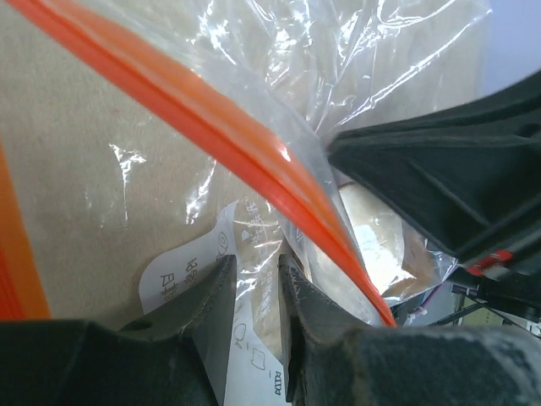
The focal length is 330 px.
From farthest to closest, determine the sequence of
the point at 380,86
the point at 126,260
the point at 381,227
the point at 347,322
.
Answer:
1. the point at 380,86
2. the point at 381,227
3. the point at 126,260
4. the point at 347,322

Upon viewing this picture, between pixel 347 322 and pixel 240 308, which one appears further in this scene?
pixel 240 308

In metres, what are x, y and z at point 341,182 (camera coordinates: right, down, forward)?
(0.038, -0.014, 0.188)

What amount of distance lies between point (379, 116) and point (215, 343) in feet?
0.693

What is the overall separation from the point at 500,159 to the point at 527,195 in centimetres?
2.0

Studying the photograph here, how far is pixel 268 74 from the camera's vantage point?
0.152 metres

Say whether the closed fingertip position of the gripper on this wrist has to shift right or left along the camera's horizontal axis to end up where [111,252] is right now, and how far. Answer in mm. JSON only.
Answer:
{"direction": "left", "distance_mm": 46}

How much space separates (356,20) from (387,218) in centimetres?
12.3

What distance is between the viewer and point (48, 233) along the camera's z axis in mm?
92

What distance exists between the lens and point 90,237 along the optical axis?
0.333ft

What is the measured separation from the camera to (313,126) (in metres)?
0.183

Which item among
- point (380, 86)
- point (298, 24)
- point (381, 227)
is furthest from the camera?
point (380, 86)

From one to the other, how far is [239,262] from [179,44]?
3.76 inches

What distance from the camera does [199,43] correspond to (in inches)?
4.79

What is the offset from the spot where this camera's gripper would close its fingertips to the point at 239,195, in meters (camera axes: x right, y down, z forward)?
(-0.008, -0.029, 0.002)

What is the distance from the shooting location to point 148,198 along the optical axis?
0.114m

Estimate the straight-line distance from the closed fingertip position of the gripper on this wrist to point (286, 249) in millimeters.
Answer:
39

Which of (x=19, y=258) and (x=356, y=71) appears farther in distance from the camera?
(x=356, y=71)

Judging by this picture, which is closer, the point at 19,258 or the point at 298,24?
the point at 19,258

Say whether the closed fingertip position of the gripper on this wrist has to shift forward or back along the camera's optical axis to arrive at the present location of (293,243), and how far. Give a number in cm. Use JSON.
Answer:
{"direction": "forward", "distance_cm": 3.3}

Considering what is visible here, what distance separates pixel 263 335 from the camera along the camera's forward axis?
179 millimetres

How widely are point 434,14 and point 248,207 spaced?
0.279 metres

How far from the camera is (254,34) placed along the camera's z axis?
14.1cm

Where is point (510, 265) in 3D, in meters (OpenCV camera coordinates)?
(0.107, 0.027, 0.147)

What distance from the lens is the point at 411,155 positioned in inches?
5.94

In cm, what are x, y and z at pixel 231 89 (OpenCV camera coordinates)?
(-1.8, -4.8, 13.4)

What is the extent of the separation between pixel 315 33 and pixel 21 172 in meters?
0.148
